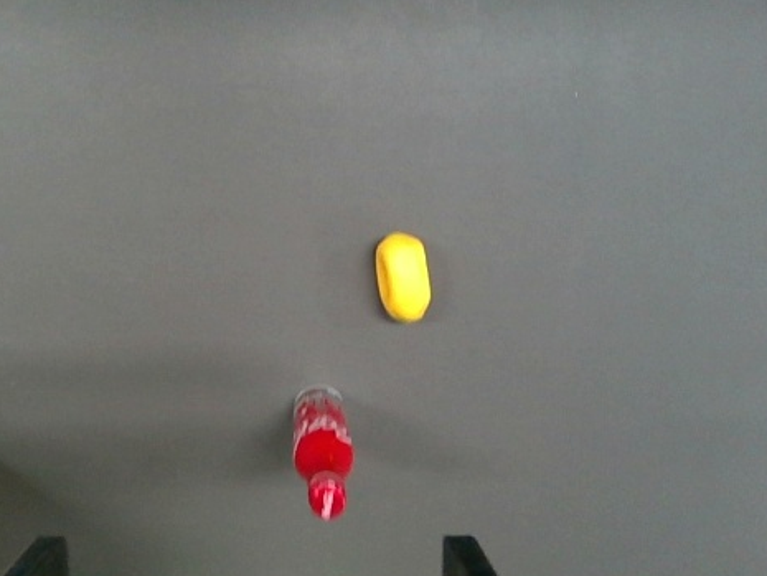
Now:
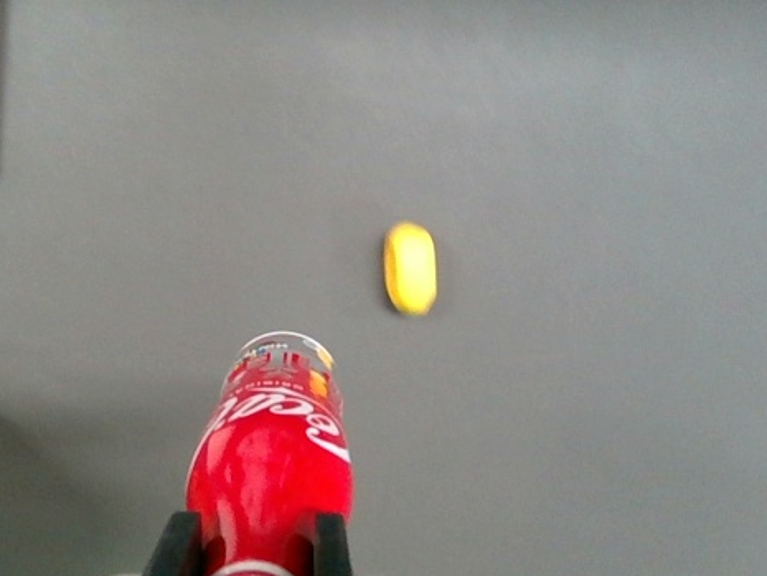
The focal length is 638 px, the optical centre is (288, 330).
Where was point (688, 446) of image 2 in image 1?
[695, 420]
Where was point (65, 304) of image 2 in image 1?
[52, 347]
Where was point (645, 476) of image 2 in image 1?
[654, 453]
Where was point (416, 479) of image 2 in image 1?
[427, 480]
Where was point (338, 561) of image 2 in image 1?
on the gripper
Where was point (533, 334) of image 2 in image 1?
[533, 327]
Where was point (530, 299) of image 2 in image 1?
[527, 293]
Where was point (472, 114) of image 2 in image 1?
[452, 109]
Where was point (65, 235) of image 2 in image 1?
[43, 277]
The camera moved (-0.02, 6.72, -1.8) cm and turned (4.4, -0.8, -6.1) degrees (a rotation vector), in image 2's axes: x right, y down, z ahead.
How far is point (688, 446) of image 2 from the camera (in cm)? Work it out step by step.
Match in image 1: (695, 420)
Lens distortion: small
Without the rotation = (695, 420) rotated by (-4.4, 0.8, 6.1) degrees = (700, 516)
Parallax in y = 516 − 446 = 70 px
Pixels from centre = 516 − 330 = 186 px
Depth = (focal length × move down − pixels from centre × move ahead) / parallax = (638 × 6.72 − 186 × (-1.8)) / 70 = (4287.36 − (-334.8)) / 70 = 4622.16 / 70 = 66.0 cm
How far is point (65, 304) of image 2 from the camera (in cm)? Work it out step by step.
Match in image 1: (52, 347)
Lens distortion: small
Without the rotation = (52, 347) rotated by (-4.4, 0.8, 6.1) degrees = (58, 371)
Parallax in y = 371 − 304 = 67 px
Pixels from centre = 371 − 330 = 41 px
Depth = (focal length × move down − pixels from centre × move ahead) / parallax = (638 × 6.72 − 41 × (-1.8)) / 67 = (4287.36 − (-73.8)) / 67 = 4361.16 / 67 = 65.1 cm
